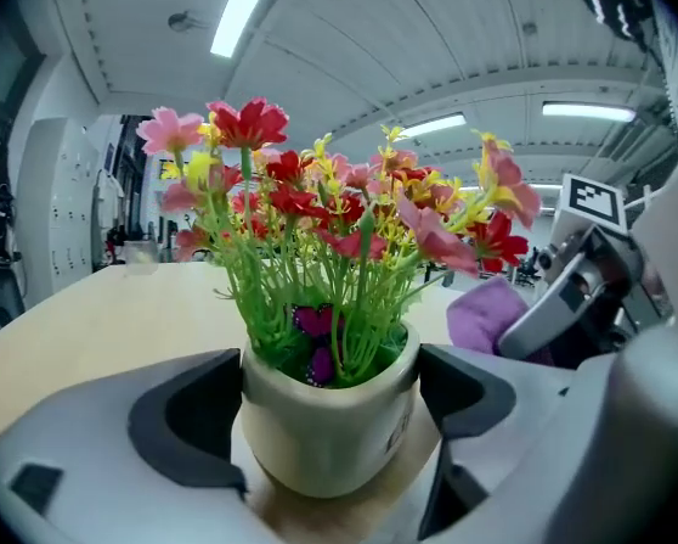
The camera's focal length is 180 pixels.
Seen from the camera, the surface at column 459, row 330 lies at a depth of 0.5 feet.
From the viewpoint of this photo, the surface at column 371, row 122 is 7.6 feet away.
From the surface at column 352, row 95 to the surface at column 369, row 124 it is 1.8 feet.
Looking at the surface at column 389, row 106 and the surface at column 369, row 124, what sits nearer the lens is the surface at column 389, row 106.
The camera is separated from the surface at column 352, row 95 by 6.3 feet.
